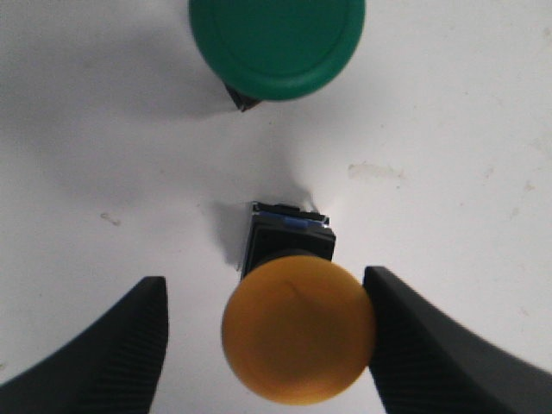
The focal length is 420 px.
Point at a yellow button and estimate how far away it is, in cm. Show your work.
Location: (299, 321)
Edges: (222, 330), (374, 330)
Apparent size = 374 - 222 = 152 px
Actual size: about 3.7 cm
Distance = focal length * actual size / apparent size = 420 * 3.7 / 152 = 10.2 cm
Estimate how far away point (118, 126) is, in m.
0.166
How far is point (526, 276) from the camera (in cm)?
18.7
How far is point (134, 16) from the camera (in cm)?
16.0
